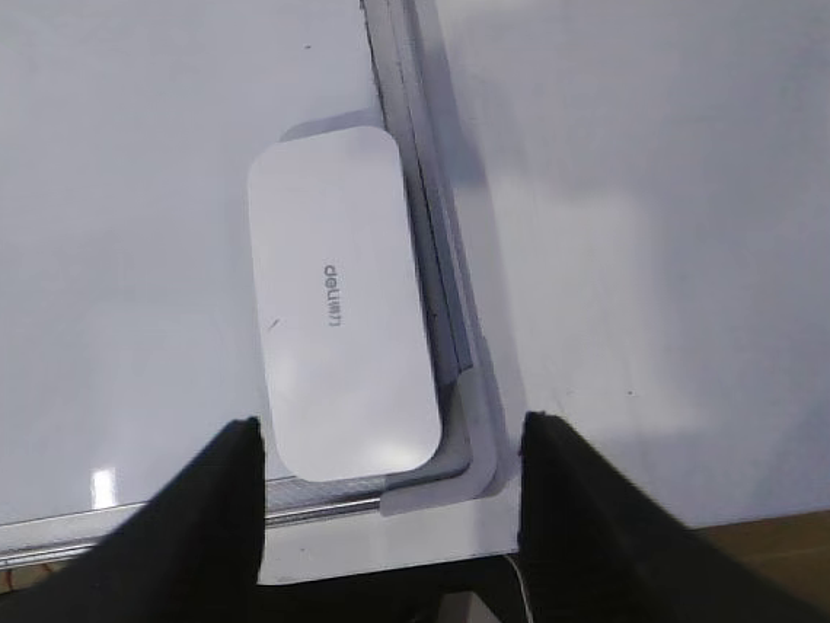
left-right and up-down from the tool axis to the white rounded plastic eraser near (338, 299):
15 mm left; 29 mm down
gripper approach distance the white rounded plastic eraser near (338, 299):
137 mm
